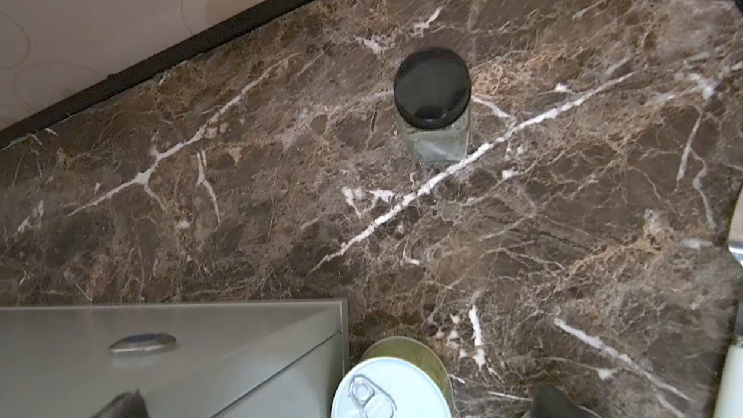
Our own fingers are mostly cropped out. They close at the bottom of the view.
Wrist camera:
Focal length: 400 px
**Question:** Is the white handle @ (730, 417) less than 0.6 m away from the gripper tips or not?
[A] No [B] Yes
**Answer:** B

